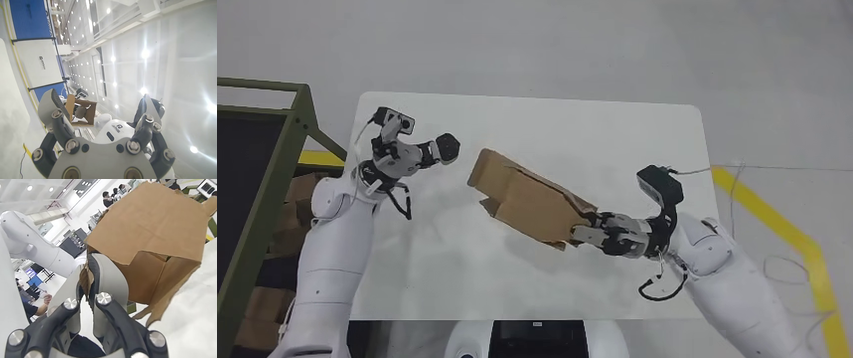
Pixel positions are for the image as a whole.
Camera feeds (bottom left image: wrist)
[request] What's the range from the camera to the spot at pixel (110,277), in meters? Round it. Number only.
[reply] 0.10
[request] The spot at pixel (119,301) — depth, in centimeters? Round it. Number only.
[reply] 10
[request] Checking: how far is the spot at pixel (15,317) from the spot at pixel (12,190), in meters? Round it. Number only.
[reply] 5.83
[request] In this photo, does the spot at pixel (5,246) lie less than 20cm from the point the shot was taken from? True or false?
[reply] False
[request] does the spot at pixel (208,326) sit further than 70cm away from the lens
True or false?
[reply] False
